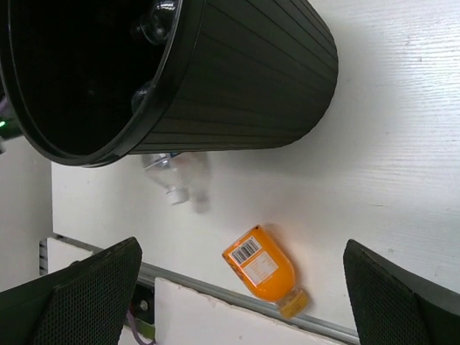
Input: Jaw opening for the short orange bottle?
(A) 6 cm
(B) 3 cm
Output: (A)
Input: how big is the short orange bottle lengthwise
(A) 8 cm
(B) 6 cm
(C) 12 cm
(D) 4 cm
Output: (C)
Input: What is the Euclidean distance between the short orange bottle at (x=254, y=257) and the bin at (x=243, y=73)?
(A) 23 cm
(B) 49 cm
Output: (A)
